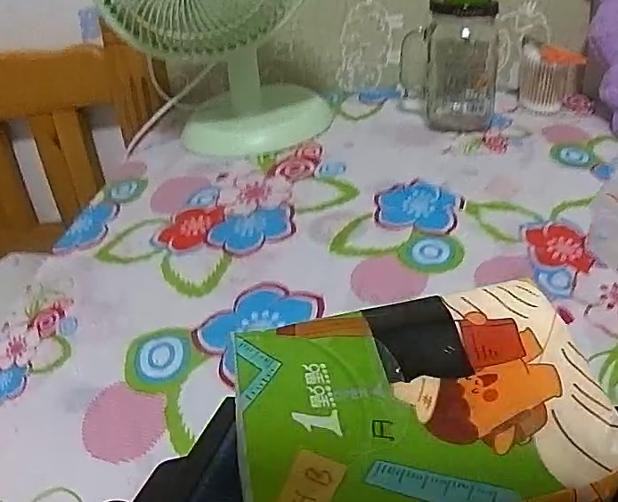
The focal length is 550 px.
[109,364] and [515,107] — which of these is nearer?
[109,364]

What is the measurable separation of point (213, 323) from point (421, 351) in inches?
10.56

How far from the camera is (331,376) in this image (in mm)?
106

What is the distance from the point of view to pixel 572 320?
1.052ft

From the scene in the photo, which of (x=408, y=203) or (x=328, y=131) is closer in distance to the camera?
(x=408, y=203)

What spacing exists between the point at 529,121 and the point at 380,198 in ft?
0.781

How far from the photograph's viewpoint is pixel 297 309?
0.365 meters

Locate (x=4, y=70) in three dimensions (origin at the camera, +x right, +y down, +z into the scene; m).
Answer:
(-0.463, -0.260, 0.693)

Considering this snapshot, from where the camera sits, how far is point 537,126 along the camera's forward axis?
0.564 meters

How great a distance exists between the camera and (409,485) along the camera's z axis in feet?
0.284

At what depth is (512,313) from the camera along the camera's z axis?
0.370 ft

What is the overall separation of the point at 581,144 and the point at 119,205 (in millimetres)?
476

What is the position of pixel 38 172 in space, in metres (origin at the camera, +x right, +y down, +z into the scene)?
(-0.445, -0.126, 0.809)

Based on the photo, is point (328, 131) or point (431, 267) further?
point (328, 131)

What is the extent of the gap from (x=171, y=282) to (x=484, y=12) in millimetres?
386

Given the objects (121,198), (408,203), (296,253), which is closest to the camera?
(296,253)

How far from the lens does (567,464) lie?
8.5cm

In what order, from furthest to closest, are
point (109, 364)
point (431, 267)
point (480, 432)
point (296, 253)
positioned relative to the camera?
point (296, 253)
point (431, 267)
point (109, 364)
point (480, 432)

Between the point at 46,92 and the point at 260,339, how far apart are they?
743mm

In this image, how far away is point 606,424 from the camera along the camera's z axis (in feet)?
0.290

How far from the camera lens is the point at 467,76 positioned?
52.5 cm

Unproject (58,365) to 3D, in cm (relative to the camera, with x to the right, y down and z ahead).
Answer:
(-17.5, 7.5, 34.4)

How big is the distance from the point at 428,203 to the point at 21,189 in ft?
2.321
